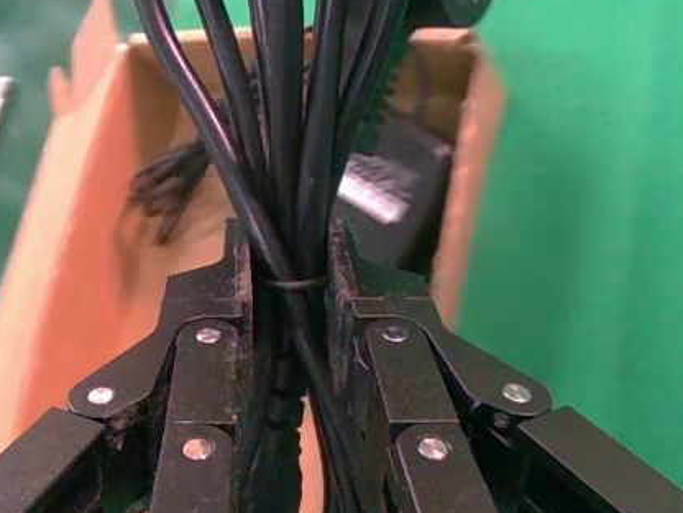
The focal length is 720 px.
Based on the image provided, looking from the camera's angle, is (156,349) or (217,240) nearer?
(156,349)

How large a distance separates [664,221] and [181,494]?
0.243m

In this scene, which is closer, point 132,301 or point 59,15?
point 132,301

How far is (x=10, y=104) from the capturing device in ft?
4.920

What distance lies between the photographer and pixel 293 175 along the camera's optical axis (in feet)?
0.471

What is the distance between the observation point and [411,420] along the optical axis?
0.102 m

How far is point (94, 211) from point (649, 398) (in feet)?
0.801

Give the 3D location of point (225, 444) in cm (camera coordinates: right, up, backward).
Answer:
(-1.6, -2.5, -9.4)

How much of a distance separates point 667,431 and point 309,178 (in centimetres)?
18.8

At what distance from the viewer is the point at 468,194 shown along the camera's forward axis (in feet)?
0.912

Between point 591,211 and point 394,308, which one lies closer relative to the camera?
point 394,308

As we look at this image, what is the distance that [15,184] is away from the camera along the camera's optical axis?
1420mm

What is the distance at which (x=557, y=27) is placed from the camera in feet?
1.029

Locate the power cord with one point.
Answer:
(279, 32)

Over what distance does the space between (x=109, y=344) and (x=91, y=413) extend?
265 millimetres

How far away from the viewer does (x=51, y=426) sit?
9.6 cm

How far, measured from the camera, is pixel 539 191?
30.1cm

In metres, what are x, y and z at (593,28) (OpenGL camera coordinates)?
(0.103, 0.094, -0.308)
